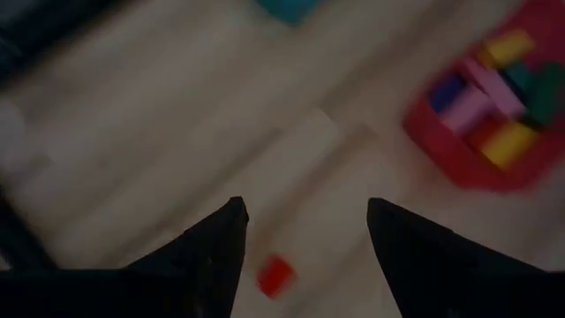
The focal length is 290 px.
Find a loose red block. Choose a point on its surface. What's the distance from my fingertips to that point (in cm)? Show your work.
Where the fingertips would meet: pixel (310, 211), depth ≈ 11.0 cm
Loose red block: pixel (275, 274), depth ≈ 27.3 cm
Ahead = object depth - fingertip depth = 27.3 - 11.0 = 16.3 cm
Right of the fingertips ≈ -1.8 cm
Down from the fingertips ≈ 8.9 cm
Total distance = √(ahead² + right² + down²) = √(16.3² + (-1.8)² + 8.9²) = 18.7 cm
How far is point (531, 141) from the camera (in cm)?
30.0
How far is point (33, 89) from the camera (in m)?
0.311
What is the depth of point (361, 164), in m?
0.308
